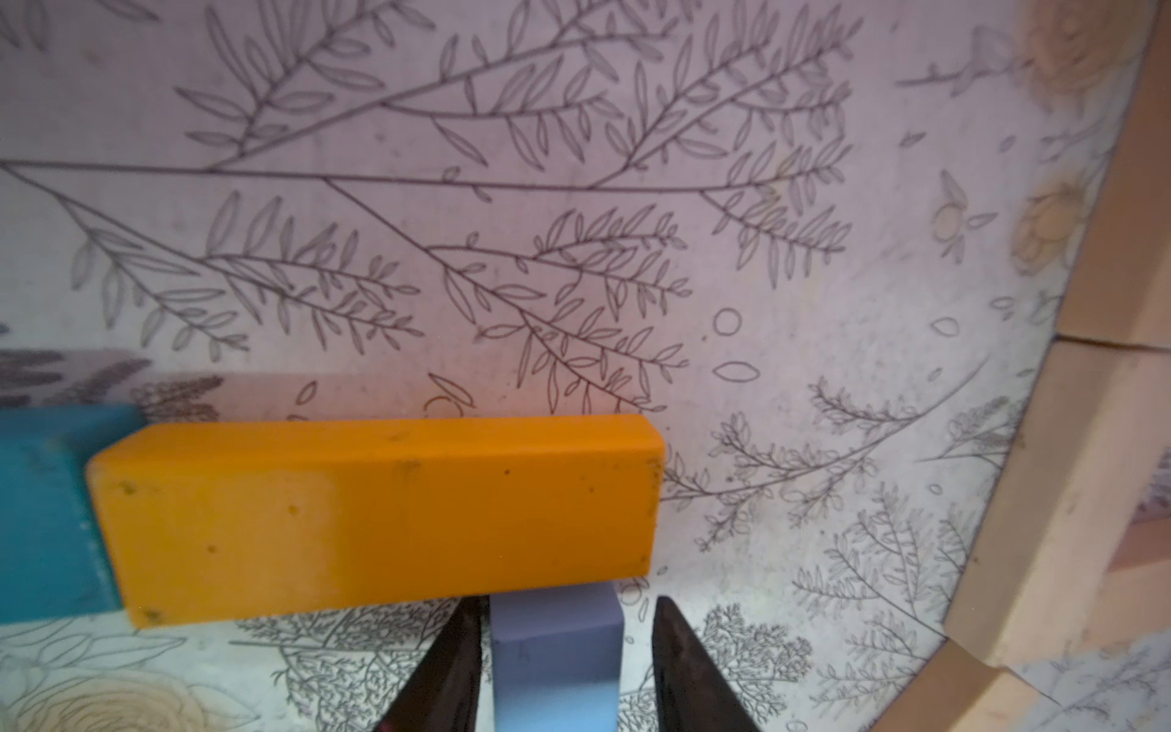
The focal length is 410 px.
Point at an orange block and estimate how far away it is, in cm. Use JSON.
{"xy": [380, 513], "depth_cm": 6.8}
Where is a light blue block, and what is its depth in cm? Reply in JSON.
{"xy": [554, 659], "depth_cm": 7.7}
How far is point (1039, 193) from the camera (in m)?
0.09
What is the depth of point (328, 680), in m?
0.09
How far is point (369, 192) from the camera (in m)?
0.07
